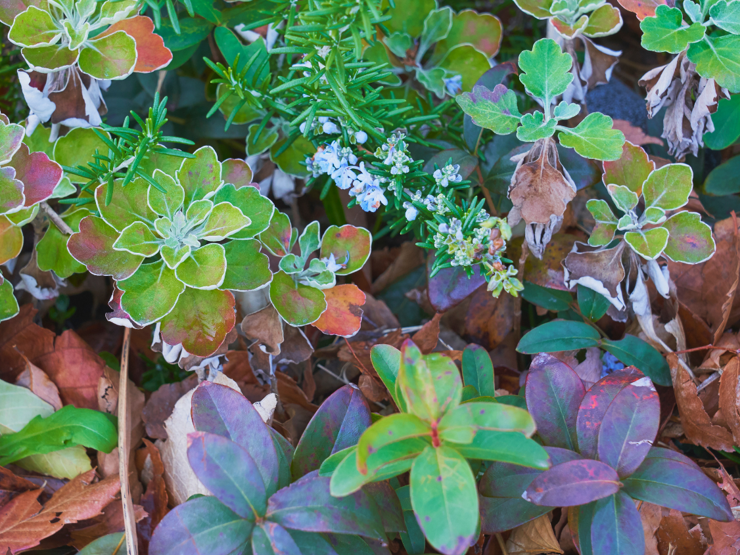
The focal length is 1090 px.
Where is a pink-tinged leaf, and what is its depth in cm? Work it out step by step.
Position in the image: (573, 485)
Edges: (524, 492), (616, 476)
Size in the image = sqrt((616 - 524)^2 + (492 - 476)^2) = 93 px
True size: about 3.5 cm
Depth = focal length * true size / size in the image = 1090 * 3.5 / 93 = 41.0 cm
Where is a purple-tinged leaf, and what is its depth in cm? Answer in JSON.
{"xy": [613, 549], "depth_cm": 41.3}
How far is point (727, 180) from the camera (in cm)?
56.7
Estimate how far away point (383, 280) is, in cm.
59.2
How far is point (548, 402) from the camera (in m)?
0.448
